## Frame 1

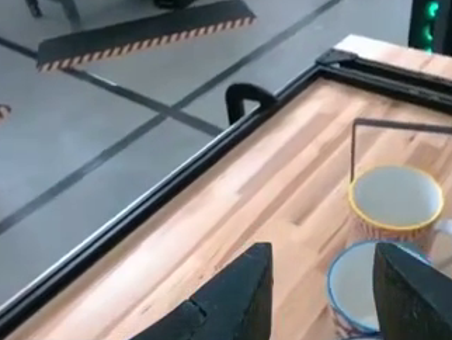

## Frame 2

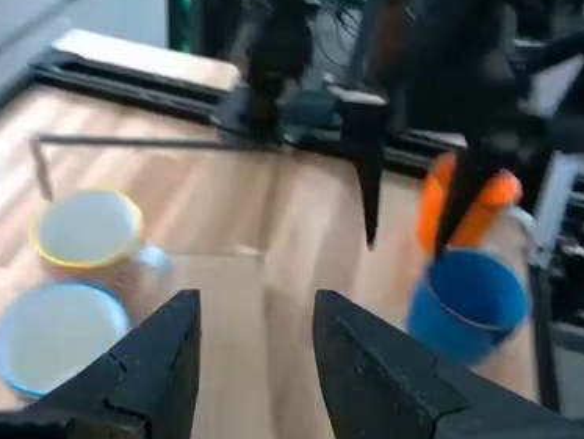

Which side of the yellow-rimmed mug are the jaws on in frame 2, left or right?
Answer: right
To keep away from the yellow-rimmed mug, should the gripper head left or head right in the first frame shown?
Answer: left
